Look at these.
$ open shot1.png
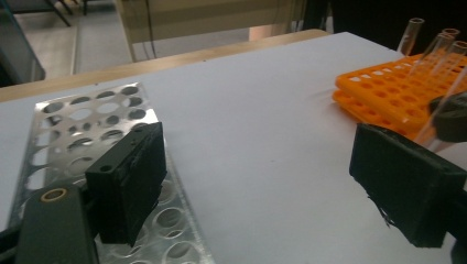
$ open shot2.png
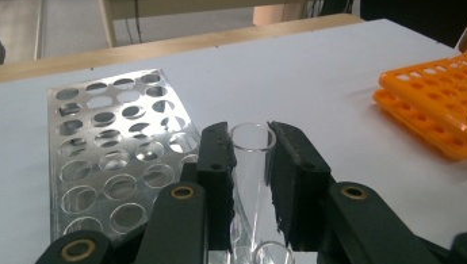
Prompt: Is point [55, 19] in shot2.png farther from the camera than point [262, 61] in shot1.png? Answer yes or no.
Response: Yes.

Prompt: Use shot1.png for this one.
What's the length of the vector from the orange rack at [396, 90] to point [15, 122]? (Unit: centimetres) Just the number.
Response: 51.6

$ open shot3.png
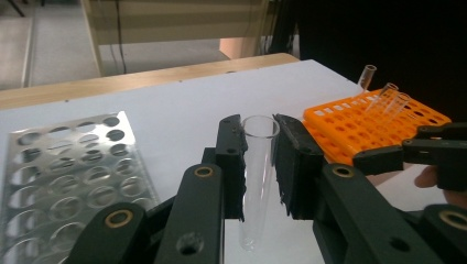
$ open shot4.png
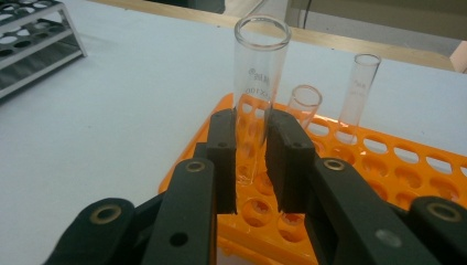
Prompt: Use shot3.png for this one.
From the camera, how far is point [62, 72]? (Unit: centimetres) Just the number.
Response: 173.7

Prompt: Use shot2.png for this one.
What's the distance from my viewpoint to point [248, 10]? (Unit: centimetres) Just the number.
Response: 254.7

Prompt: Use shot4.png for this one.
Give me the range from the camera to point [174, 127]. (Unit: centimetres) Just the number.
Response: 25.8

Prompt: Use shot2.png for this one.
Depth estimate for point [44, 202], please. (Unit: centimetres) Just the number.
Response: 24.2

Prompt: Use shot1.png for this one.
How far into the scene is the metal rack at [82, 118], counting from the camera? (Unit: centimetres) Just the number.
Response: 21.4

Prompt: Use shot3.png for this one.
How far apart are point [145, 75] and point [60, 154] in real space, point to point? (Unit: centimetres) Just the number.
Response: 34.6

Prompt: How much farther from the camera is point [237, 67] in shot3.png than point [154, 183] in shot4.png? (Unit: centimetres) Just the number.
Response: 40.1

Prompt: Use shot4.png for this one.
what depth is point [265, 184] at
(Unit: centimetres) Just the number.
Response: 15.9

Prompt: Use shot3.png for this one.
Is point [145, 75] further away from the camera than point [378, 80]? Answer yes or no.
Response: No.

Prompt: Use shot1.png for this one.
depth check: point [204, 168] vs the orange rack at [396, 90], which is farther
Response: orange rack at [396, 90]

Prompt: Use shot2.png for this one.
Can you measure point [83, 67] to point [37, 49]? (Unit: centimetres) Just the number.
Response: 184.4

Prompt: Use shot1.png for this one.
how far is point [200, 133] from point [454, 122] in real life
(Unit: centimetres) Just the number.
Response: 24.5

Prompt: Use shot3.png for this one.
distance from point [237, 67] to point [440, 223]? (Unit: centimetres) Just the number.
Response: 58.8

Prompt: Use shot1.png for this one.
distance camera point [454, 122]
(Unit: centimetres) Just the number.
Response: 16.5

